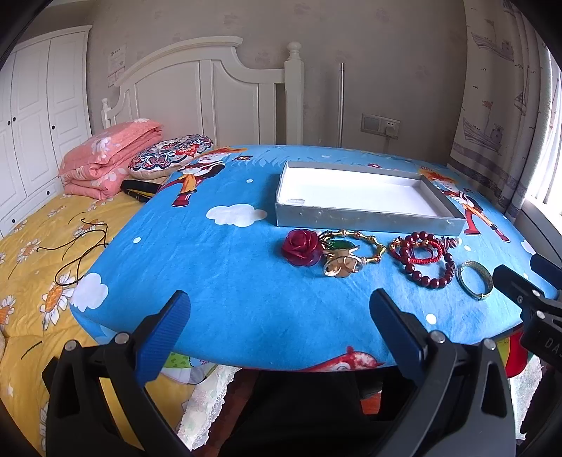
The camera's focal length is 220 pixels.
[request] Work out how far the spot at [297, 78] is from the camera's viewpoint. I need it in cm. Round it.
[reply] about 73 cm
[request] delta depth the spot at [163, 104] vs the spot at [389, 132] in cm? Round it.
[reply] about 16 cm
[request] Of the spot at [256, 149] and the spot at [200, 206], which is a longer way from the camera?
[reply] the spot at [256, 149]
